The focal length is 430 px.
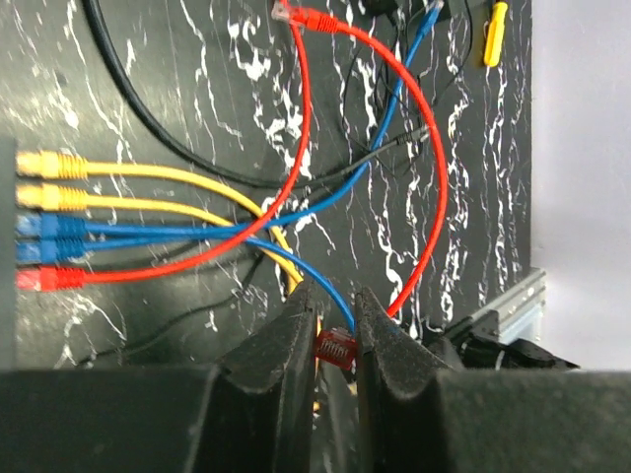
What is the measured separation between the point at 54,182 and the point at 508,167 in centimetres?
59.3

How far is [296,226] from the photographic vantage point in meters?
0.37

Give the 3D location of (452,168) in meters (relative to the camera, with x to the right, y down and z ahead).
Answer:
(0.173, -0.086, 0.528)

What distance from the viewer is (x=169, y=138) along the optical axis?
0.29m

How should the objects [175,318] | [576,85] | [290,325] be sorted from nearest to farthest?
[290,325] → [175,318] → [576,85]

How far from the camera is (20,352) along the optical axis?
0.25 metres

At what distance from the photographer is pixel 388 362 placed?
0.08m

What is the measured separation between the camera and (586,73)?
24.76 inches

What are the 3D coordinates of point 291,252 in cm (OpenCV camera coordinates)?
(-2.0, 1.4, 36.8)

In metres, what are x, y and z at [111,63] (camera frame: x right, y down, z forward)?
(-0.121, -0.103, 0.262)

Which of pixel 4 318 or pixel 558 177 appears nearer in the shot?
pixel 4 318

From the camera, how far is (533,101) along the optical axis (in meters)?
0.69

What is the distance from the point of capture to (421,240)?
49.9 cm

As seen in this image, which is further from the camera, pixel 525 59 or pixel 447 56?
pixel 525 59

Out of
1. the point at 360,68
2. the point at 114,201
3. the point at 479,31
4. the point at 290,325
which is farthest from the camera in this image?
the point at 479,31

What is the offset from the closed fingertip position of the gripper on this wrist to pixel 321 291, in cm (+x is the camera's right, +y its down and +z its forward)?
(-0.1, 3.2, 25.0)

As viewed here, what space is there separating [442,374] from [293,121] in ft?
1.13

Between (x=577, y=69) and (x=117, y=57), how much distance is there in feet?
2.18

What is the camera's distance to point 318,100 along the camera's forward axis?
1.229 feet

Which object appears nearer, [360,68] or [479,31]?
[360,68]

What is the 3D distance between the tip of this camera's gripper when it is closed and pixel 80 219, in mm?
174

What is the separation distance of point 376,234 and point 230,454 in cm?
41.3

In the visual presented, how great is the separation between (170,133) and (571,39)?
0.65 metres

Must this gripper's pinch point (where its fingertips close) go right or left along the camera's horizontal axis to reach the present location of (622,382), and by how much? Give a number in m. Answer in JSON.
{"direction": "right", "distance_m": 0.017}

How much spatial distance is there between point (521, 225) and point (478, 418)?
2.413 ft

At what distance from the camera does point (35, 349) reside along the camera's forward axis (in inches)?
9.94

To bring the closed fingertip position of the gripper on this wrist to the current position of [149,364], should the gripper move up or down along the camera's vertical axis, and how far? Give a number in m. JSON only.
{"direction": "down", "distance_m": 0.068}
